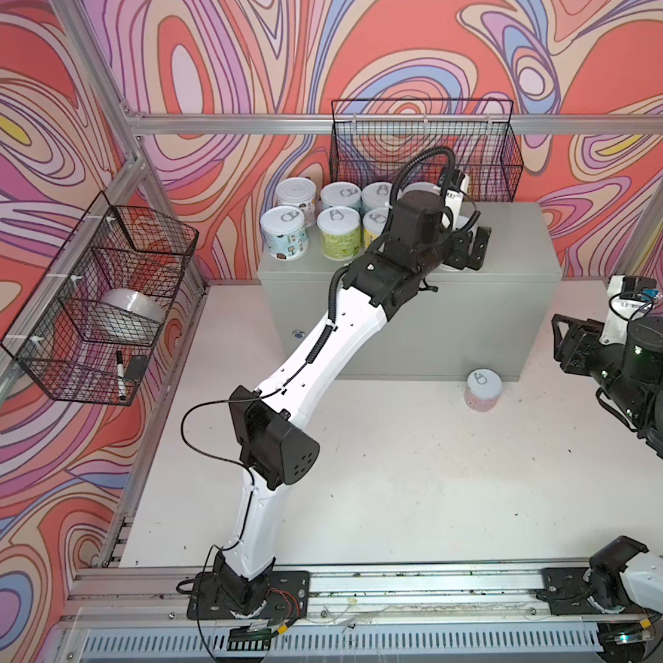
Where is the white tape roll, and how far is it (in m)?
(125, 313), 0.708 m
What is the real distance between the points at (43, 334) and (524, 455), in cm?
88.4
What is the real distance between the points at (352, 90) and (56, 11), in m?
0.512
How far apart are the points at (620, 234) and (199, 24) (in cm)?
108.4
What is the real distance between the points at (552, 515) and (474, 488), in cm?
15.2
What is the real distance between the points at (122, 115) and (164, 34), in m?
0.180
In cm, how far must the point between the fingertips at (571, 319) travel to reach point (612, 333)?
9.8
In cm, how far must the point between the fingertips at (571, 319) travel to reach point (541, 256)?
16.6
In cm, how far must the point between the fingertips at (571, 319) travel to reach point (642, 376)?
20.7
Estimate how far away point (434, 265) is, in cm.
64.9
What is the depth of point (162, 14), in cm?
78.4
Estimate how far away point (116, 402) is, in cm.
70.3
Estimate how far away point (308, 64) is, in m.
0.861
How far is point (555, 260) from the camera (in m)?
0.784
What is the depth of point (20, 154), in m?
0.662
